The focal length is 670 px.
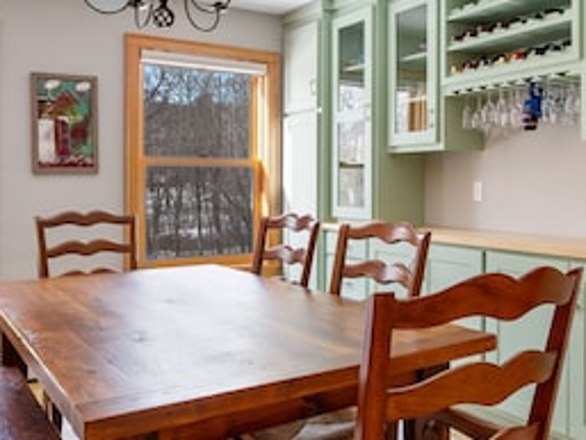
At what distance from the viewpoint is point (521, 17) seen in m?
3.51

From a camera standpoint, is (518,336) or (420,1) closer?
(518,336)

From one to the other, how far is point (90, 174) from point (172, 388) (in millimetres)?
3275

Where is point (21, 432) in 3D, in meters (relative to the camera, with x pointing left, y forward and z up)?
(0.72, 1.92, -0.57)

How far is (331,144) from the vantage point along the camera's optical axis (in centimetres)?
458

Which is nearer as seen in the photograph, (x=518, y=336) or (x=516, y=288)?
(x=516, y=288)

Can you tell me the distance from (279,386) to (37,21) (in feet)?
11.6

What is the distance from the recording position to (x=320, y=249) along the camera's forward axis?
4.52 meters

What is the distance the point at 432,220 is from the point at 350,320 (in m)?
2.54

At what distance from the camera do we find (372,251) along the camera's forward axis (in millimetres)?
3993

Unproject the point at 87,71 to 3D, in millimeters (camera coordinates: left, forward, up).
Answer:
(1268, 4355, 939)

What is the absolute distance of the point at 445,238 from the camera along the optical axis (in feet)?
11.3

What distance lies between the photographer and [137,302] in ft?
7.44

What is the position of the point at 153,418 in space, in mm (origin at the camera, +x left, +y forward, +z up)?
(238, 1229, -347)

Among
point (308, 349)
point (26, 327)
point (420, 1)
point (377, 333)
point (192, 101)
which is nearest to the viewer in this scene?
point (377, 333)

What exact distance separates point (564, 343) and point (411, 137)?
2845 millimetres

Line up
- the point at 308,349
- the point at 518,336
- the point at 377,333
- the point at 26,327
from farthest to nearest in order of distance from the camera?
the point at 518,336 > the point at 26,327 > the point at 308,349 > the point at 377,333

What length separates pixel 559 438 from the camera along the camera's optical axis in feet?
9.59

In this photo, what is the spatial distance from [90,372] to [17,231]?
2.99 m

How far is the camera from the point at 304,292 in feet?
7.88

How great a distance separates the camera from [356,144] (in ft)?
14.3

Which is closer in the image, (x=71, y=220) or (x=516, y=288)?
(x=516, y=288)

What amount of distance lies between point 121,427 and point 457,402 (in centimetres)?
57
